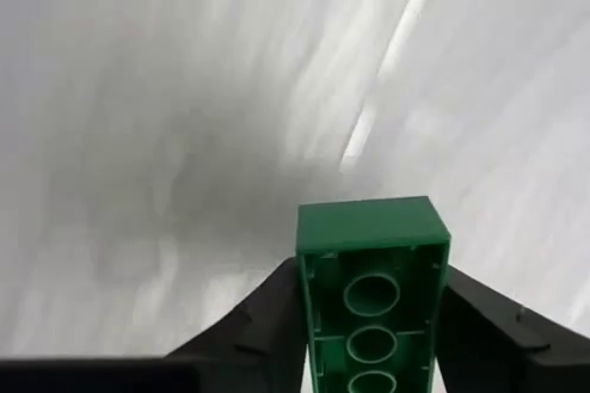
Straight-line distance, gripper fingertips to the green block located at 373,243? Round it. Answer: Approximately 3 centimetres.
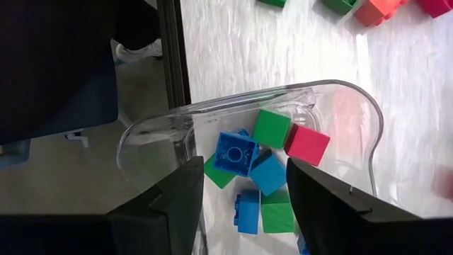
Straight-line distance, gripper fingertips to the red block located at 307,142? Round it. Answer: Approximately 12 centimetres.
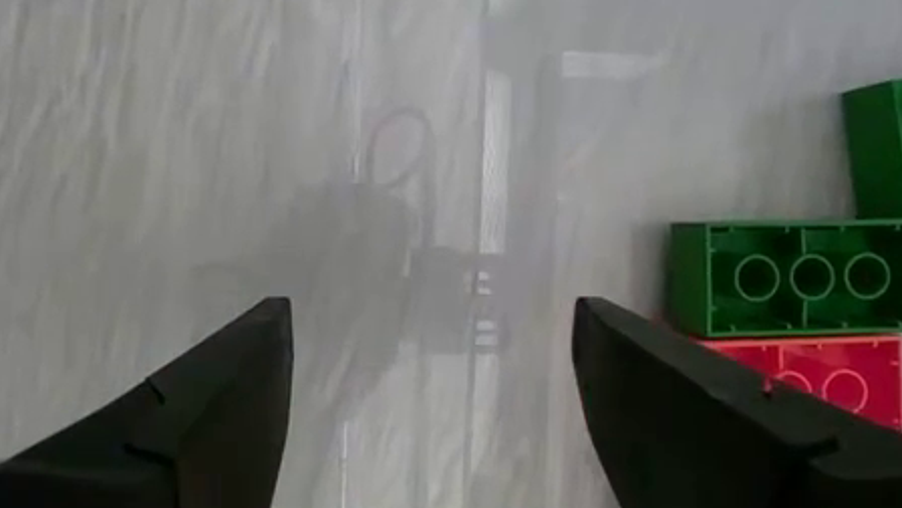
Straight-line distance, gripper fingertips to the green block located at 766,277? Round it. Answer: Approximately 13 centimetres.
